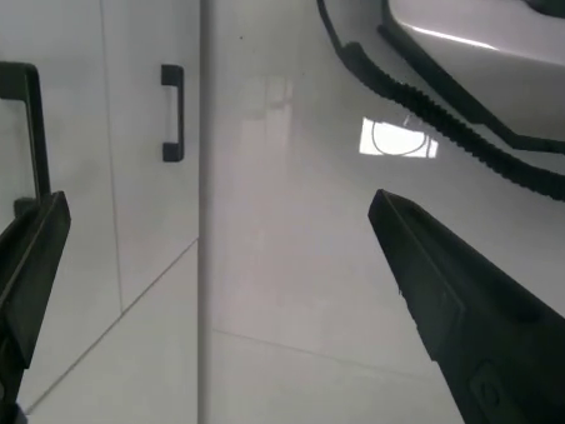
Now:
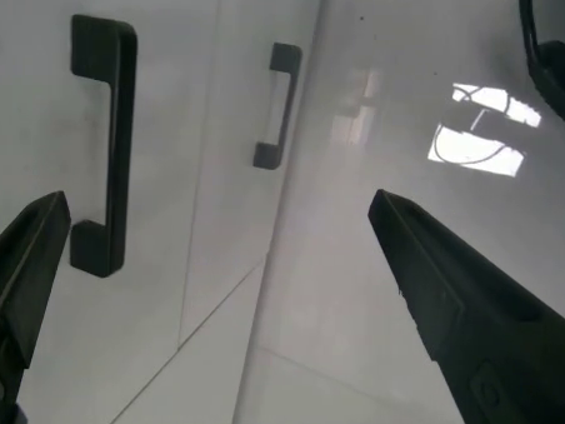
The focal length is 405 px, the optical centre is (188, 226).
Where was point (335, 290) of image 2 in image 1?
[267, 265]
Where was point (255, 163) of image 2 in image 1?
[164, 158]
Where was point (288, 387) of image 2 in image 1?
[245, 361]
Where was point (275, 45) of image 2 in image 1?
[163, 66]
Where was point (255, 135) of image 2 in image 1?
[160, 137]
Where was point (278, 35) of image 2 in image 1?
[164, 58]
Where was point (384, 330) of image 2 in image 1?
[313, 292]
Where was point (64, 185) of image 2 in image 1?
[3, 173]
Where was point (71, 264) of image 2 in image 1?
hidden
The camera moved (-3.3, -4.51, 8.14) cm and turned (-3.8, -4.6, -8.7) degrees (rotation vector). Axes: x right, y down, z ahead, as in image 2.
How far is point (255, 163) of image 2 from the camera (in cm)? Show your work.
Same point in image 1: (164, 158)
Lens distortion: small
Without the rotation = (164, 158) rotated by (3.8, 4.6, 8.7) degrees = (209, 130)
Shift in x = 209 − 255 = -46 px
Pixels from centre = 209 − 188 = 21 px
Depth = (focal length × move right − pixels from centre × move ahead) ÷ shift = (405 × (-3.3) − 21 × 8.14) ÷ (-46) = (-1336.5 − 170.94) ÷ (-46) = -1507.44 ÷ (-46) = 32.8 cm
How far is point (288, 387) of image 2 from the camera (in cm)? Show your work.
Same point in image 1: (245, 361)
Lens distortion: small
Without the rotation = (245, 361) rotated by (3.8, 4.6, 8.7) degrees = (258, 343)
Shift in y = 343 − 387 = -44 px
Pixels from centre = 343 − 226 = 117 px
Depth = (focal length × move down − pixels from centre × move ahead) ÷ shift = (405 × (-4.51) − 117 × 8.14) ÷ (-44) = (-1826.55 − 952.38) ÷ (-44) = -2778.93 ÷ (-44) = 63.2 cm
